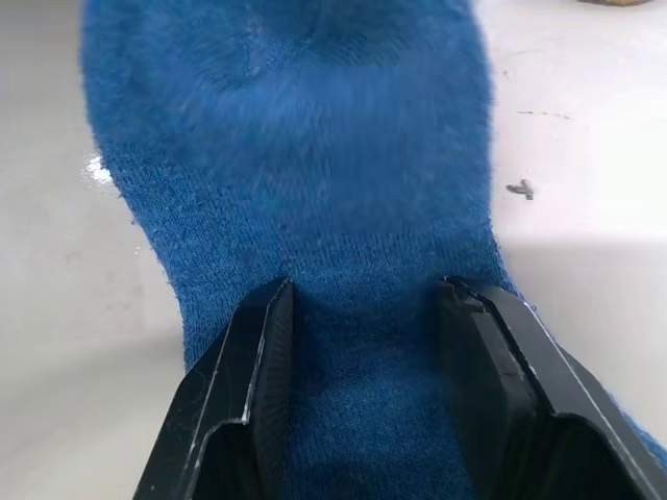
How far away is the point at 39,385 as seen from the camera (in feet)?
0.289

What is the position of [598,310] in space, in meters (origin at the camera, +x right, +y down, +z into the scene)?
(0.066, 0.015, 0.099)

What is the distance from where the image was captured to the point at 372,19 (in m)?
0.100

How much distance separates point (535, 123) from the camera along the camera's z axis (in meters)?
0.123

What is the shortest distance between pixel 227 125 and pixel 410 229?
0.049m

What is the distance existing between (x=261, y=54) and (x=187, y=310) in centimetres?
6.4

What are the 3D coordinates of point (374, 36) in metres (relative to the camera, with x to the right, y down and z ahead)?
(0.011, -0.053, 0.100)

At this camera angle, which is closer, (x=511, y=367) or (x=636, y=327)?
(x=511, y=367)

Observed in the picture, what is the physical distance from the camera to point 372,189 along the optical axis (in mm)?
96

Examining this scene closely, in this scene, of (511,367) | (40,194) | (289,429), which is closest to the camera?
(511,367)

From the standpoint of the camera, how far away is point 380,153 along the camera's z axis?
97 millimetres

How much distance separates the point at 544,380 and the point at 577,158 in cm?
8.6

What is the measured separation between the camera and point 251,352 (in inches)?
2.63

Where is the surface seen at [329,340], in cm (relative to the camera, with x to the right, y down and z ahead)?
(0.0, 2.0, 9.1)

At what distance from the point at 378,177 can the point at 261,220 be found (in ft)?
0.096

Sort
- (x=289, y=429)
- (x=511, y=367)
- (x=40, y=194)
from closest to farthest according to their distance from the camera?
1. (x=511, y=367)
2. (x=289, y=429)
3. (x=40, y=194)

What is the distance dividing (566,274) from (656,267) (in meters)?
0.026

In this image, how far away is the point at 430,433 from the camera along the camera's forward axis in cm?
8.4

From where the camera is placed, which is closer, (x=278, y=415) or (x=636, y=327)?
(x=278, y=415)

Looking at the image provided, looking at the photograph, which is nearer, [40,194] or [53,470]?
[53,470]

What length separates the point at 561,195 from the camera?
4.43 inches

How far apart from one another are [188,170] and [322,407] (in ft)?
0.203

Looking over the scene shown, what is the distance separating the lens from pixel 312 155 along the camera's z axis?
0.316 ft
